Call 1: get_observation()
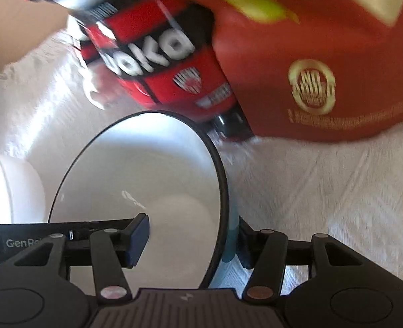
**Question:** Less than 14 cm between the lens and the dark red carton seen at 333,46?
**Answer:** yes

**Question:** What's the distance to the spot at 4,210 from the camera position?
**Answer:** 21.1 cm

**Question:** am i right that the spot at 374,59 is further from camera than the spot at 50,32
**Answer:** no

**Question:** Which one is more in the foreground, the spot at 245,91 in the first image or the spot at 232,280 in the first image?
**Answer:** the spot at 245,91 in the first image

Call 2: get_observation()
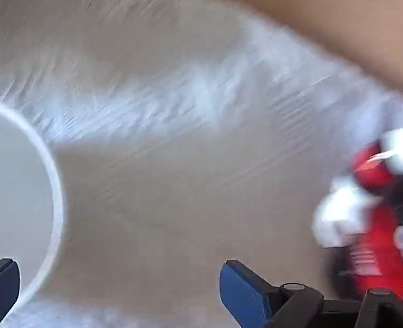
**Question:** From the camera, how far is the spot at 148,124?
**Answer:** 28.2 cm

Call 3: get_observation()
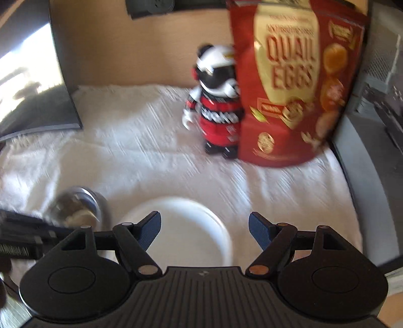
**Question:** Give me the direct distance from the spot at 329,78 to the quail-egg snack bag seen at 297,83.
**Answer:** 8.0 cm

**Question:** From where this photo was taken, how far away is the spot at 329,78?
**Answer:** 23.7 cm

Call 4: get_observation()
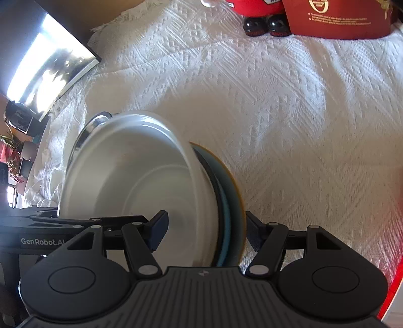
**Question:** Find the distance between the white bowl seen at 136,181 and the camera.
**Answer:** 15.6 cm

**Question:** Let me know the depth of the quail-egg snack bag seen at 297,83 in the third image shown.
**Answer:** 22.9 cm

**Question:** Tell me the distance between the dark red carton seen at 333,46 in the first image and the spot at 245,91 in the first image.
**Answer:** 6.8 cm

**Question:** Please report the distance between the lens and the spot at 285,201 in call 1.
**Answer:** 18.0 cm

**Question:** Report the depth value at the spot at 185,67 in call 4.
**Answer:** 29.3 cm

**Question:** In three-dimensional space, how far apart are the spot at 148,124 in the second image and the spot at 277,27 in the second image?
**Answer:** 12.1 cm

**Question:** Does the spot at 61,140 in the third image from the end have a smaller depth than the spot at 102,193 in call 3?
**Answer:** yes

